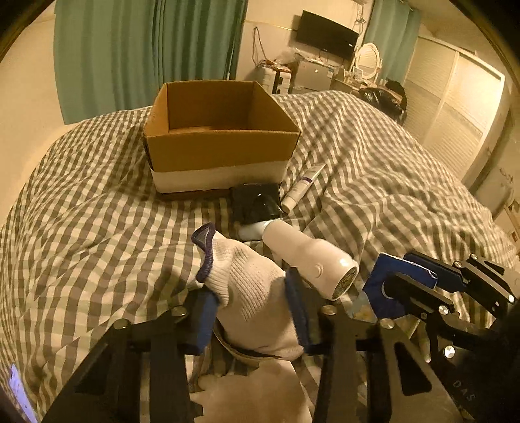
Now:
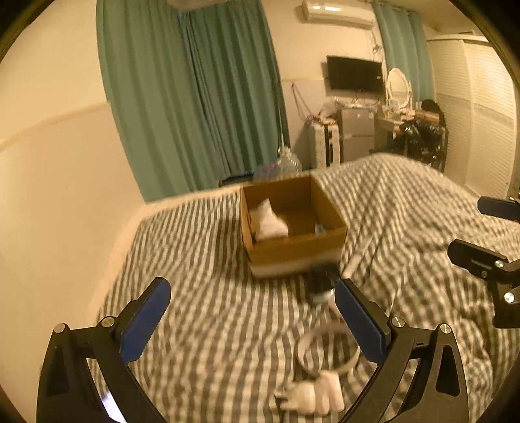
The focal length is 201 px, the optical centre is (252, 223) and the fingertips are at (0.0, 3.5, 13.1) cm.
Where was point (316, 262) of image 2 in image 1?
[248, 178]
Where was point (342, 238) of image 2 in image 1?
[289, 143]
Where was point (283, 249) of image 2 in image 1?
[200, 143]
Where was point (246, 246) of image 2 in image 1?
[146, 136]
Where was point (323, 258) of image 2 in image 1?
[258, 174]
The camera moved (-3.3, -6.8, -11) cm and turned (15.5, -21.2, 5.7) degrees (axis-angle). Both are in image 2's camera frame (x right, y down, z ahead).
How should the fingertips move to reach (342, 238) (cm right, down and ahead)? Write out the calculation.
Match in image 1: (289, 143)
Lens distortion: too large to triangulate
Depth by eye ≈ 32.8 cm
Right of the camera ≈ 15.8 cm
Down from the camera ≈ 2.6 cm
Offset = (right, down, depth) - fingertips = (15.8, 2.6, 32.8) - (0.0, 3.5, 13.1) = (15.8, -0.9, 19.7) cm
Is that point where the fingertips would close? no
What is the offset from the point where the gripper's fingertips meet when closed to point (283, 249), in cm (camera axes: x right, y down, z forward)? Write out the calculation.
Match in image 1: (200, 143)
Lens distortion: too large to triangulate
Depth by eye ≈ 33.5 cm
Right of the camera = (x - centre x) · depth / focal length = (283 - 252) · 33.5 / 201 = 5.2 cm
Down from the camera = (y - centre y) · depth / focal length = (249 - 223) · 33.5 / 201 = 4.3 cm
Offset = (right, down, depth) - fingertips = (5.2, 4.3, 33.5) - (0.0, 3.5, 13.1) = (5.2, 0.8, 20.4) cm
Is that point where the fingertips would close? no
